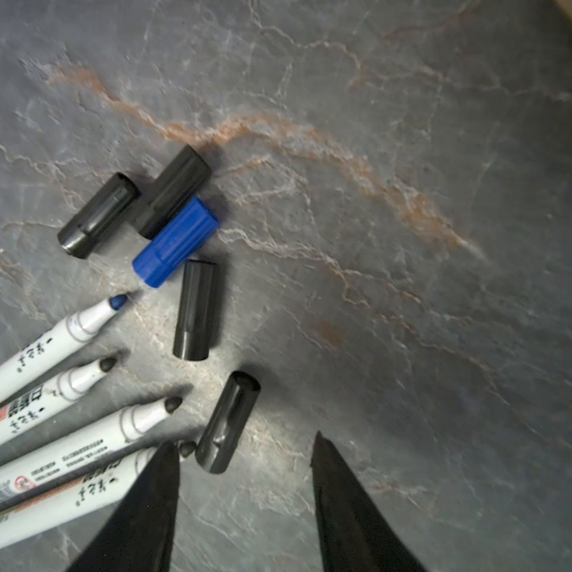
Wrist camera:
Which direction in the picture, right or left, would the black pen cap @ (98, 219) travel if it were pushed directly toward the gripper?
A. right B. left
=> A. right
With a horizontal ruler's zero at the left edge of the photo, which has the smaller reading, the black pen cap @ (98, 219) or the blue cap @ (193, 225)?
A. the blue cap B. the black pen cap
=> B. the black pen cap
Suppose the robot wants the blue cap @ (193, 225) dead centre in its view. Should it rotate the camera left or right?
A. right B. left
=> B. left
